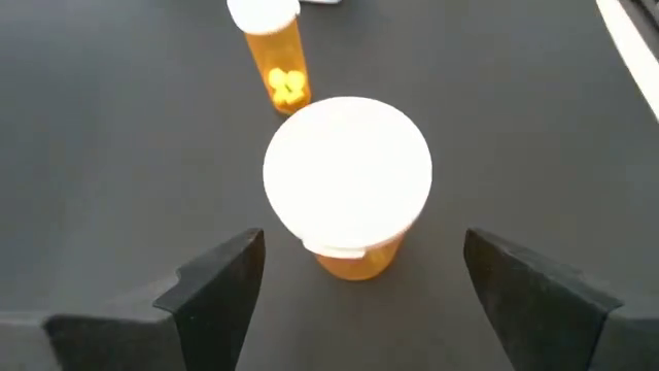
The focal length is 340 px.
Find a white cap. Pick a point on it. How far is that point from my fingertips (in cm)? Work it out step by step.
Where the fingertips would meet: pixel (363, 247), depth ≈ 11.0 cm
White cap: pixel (349, 186), depth ≈ 9.3 cm
Ahead = object depth − fingertip depth = 9.3 − 11.0 = -1.7 cm
Right of the fingertips ≈ -0.5 cm
Down from the fingertips ≈ -2.0 cm
Distance = √(ahead² + right² + down²) = √((-1.7)² + (-0.5)² + (-2.0)²) = 2.7 cm
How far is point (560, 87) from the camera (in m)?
0.178
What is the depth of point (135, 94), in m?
0.204
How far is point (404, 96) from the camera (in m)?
0.185
